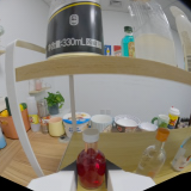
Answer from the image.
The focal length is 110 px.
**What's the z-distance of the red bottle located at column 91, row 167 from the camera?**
9.5 centimeters

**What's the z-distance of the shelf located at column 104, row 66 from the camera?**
6.0 centimeters

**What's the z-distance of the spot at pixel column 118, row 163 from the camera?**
16.7 centimeters

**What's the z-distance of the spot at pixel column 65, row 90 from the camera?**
191.0 centimeters

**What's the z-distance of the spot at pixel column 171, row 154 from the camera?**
16.3 centimeters

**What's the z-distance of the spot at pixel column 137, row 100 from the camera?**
191.9 centimeters

